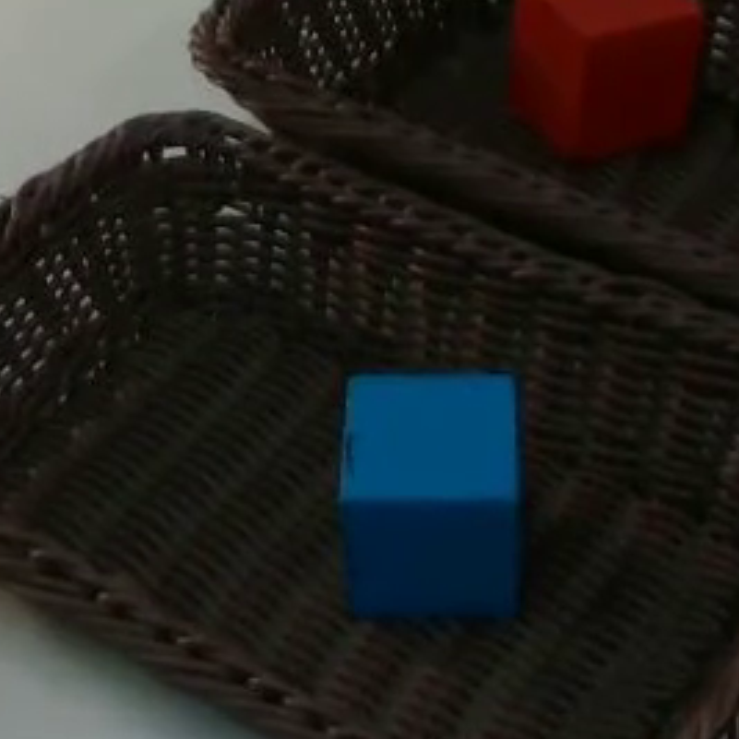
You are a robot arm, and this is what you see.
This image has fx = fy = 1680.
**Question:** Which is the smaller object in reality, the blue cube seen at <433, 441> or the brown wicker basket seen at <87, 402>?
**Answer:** The blue cube

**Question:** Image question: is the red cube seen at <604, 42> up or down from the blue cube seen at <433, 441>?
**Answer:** Up

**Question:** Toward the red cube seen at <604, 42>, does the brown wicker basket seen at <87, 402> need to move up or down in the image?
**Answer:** Up

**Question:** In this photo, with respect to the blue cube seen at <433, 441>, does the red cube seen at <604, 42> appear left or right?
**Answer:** Right

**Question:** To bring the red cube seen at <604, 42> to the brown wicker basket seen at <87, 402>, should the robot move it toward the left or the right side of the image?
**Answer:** Left

